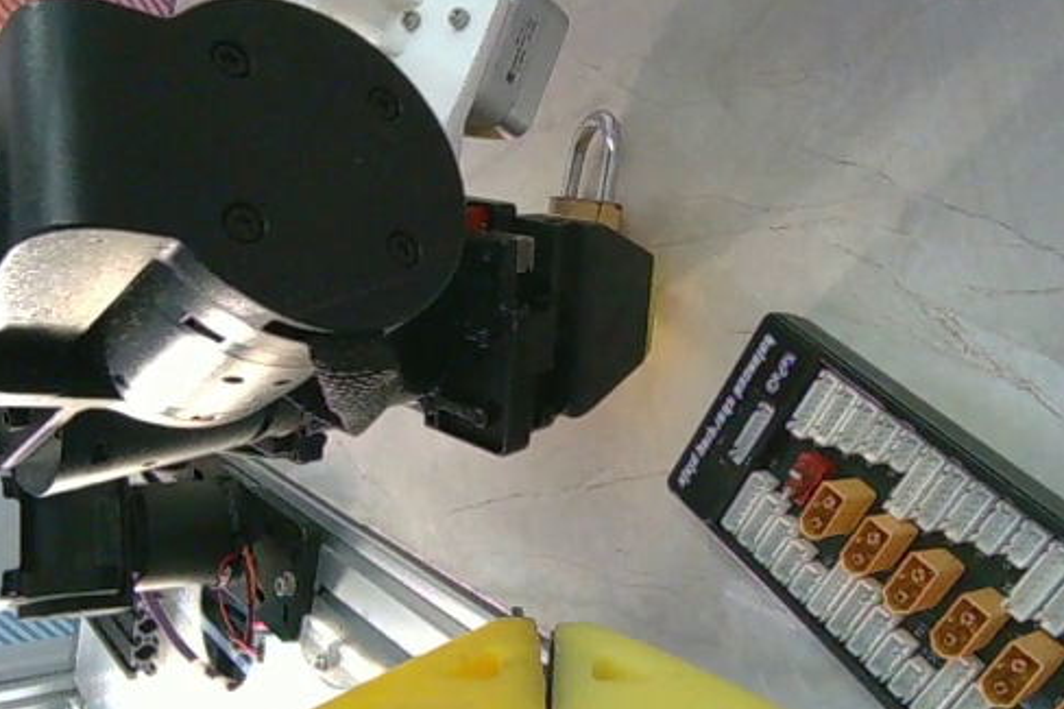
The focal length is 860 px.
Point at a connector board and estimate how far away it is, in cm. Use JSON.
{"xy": [1058, 670], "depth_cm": 19.3}
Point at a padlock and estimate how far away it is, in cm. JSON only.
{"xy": [598, 125], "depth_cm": 33.1}
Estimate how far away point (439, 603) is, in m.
0.387
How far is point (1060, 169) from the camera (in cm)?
21.3
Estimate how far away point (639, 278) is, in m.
0.268
